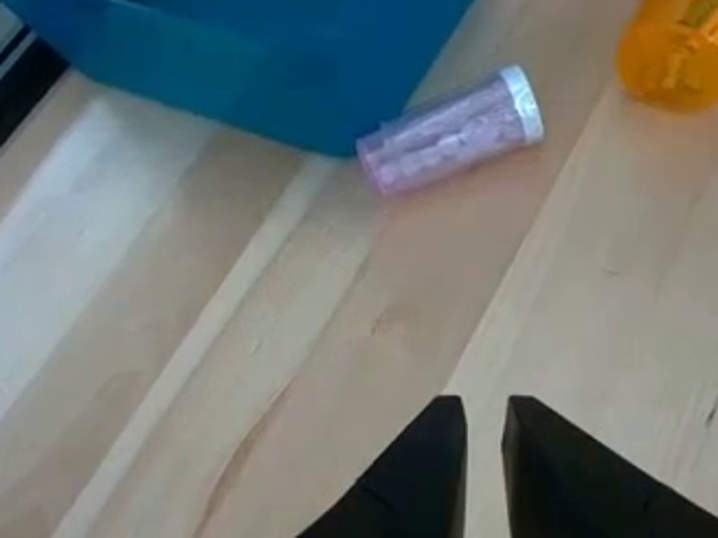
1. Bucketing x into two bins where bin 0 is the right half, which does the orange bottle near column 703, row 9 fall in, column 1 or column 0?
column 0
2. Someone sharing the camera's viewpoint is told to glance toward the orange bottle near column 703, row 9. With 12 o'clock straight ahead, should they glance nearer 3 o'clock or 9 o'clock?
3 o'clock
